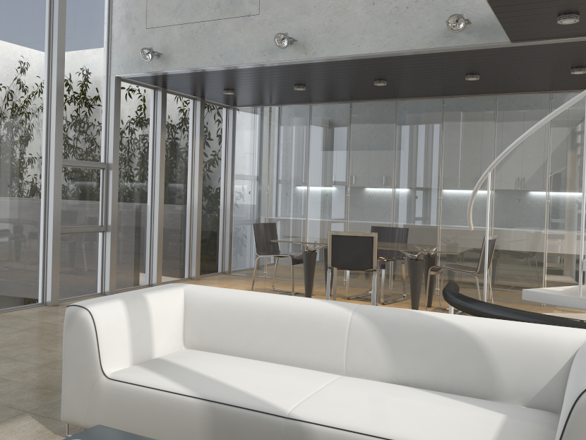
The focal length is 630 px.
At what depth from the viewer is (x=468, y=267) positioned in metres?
7.30

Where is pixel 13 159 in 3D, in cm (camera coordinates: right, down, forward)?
(-290, -62, 640)

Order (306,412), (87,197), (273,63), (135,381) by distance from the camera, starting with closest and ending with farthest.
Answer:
(306,412)
(135,381)
(273,63)
(87,197)

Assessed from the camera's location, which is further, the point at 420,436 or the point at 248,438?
the point at 248,438

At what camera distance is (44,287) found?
683 centimetres

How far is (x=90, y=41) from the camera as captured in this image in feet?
23.9

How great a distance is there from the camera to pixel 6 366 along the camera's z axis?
4.46m

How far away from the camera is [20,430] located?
3295 millimetres

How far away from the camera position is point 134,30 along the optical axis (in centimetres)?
738

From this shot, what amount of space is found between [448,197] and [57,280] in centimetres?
508

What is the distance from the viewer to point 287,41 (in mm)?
6255

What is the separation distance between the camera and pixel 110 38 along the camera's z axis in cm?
754

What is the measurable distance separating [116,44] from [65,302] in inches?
123

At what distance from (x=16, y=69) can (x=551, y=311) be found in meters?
6.64

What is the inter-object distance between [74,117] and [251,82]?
2177mm

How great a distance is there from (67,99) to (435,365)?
553cm

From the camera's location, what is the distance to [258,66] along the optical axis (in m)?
6.72

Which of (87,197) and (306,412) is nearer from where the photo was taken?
(306,412)

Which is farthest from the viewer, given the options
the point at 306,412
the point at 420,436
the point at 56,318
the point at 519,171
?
the point at 519,171

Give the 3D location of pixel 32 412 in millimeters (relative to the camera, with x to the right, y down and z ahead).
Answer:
(-1498, 1103, 3572)

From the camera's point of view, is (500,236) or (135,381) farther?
(500,236)

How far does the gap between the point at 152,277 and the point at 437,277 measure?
152 inches

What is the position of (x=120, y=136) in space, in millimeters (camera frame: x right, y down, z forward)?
(-2184, -1054, 7828)
